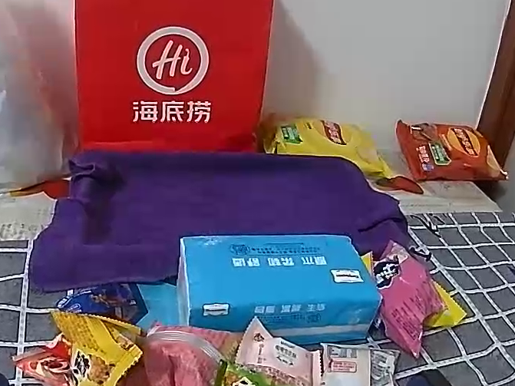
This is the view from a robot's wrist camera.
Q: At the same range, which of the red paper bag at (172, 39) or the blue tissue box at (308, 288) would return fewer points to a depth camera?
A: the blue tissue box
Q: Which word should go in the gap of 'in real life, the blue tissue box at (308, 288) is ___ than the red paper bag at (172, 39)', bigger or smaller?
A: smaller
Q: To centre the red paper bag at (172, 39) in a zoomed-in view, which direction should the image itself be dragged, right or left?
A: right
